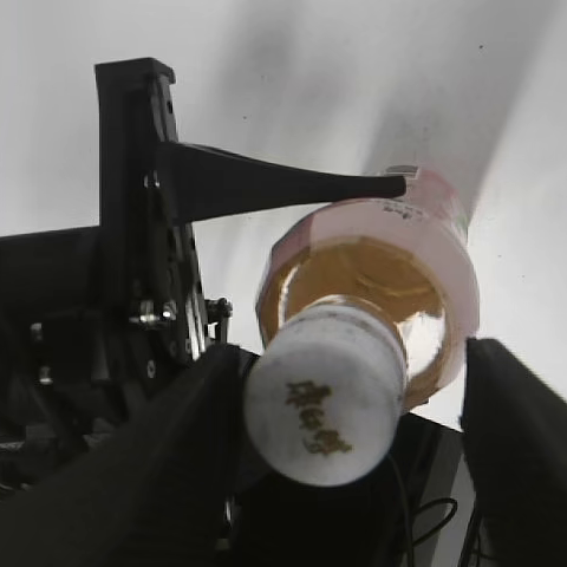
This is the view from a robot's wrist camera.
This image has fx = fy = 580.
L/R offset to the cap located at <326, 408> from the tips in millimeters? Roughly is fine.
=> left: 5 mm
